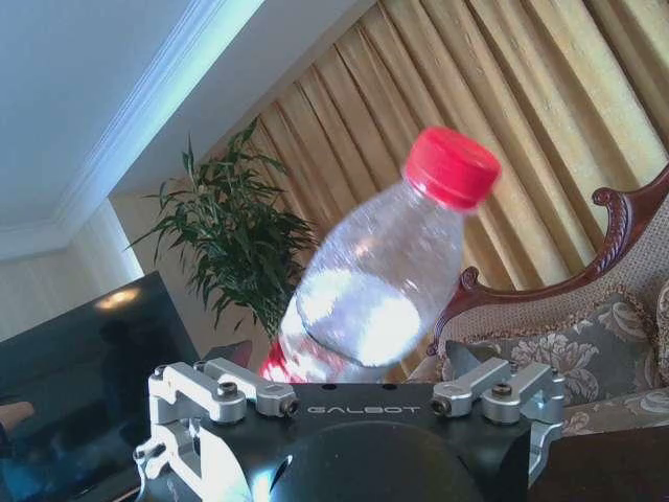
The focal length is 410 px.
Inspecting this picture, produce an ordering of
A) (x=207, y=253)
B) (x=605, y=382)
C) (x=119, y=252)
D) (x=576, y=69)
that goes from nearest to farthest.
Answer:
(x=605, y=382) < (x=576, y=69) < (x=207, y=253) < (x=119, y=252)

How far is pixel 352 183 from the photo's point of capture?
2565mm

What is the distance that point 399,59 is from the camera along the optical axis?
2233 mm

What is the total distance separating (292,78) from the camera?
2.570m

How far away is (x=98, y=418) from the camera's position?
2173 mm

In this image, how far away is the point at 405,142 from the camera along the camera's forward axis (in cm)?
231.2

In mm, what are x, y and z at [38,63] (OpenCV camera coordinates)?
(-1249, -812, 1734)

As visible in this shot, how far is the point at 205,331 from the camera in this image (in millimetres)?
2806

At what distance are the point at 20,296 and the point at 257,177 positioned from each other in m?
1.869

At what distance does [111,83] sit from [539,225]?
2.280 metres

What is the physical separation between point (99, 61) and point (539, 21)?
6.680ft

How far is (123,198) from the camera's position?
108.93 inches

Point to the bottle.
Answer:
(392, 267)

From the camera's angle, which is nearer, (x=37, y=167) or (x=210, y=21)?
(x=210, y=21)

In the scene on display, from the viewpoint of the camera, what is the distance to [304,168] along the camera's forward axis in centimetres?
273.4

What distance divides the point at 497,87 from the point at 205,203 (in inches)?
63.32

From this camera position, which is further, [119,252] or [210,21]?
[119,252]

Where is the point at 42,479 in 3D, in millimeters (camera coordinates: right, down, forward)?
(-1428, 1124, 2012)
